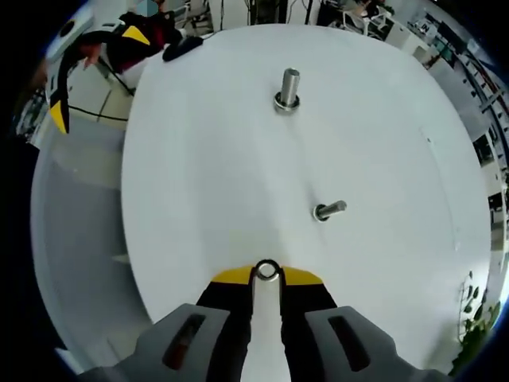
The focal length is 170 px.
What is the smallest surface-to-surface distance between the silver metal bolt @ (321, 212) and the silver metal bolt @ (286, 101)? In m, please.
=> ~0.124 m.
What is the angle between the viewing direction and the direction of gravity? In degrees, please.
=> ~14°.
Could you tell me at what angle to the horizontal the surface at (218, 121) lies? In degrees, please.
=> ~0°.
